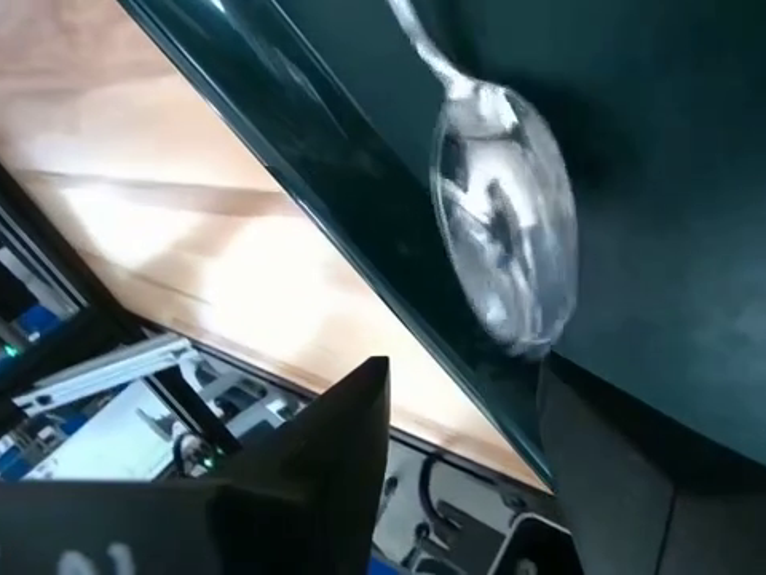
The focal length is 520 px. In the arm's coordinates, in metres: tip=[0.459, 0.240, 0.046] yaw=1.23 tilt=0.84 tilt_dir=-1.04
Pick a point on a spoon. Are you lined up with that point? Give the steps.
Spoon: at (500, 181)
Where the gripper would land if lowered straight down: (497, 335)
Error right in the image ≈ -0.012 m
Error up in the image ≈ 0.030 m
Image right, in the arm's axes = (cos(yaw), sin(yaw)) = (cos(1.23), sin(1.23)) = (0.334, 0.942)
Image up, in the arm's axes = (-sin(yaw), cos(yaw)) = (-0.942, 0.334)
Move = error right × image right + error up × image up = -0.012 × (0.334, 0.942) + 0.030 × (-0.942, 0.334) = (-0.032, -0.001) m
Goal = tip + move = (0.459, 0.240) + (-0.032, -0.001) = (0.427, 0.239) m
Length of the move = √((-0.032)² + (-0.001)²) = 0.032 m
Lined up (within 0.02 m)? 0.032 ≥ 0.02, so no
